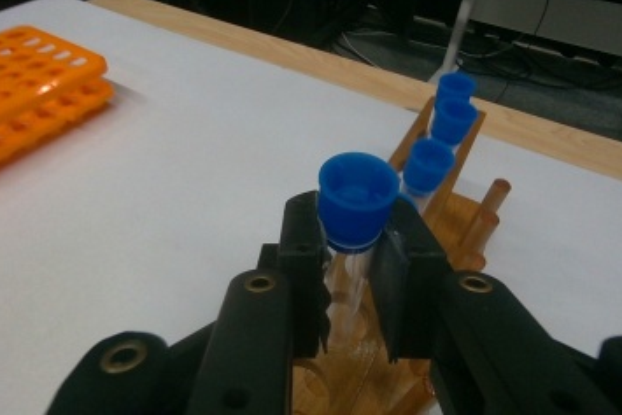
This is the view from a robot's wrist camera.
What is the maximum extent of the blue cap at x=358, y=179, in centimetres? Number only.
2
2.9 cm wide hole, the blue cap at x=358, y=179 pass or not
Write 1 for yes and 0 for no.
1
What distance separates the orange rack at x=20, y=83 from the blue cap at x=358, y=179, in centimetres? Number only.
34
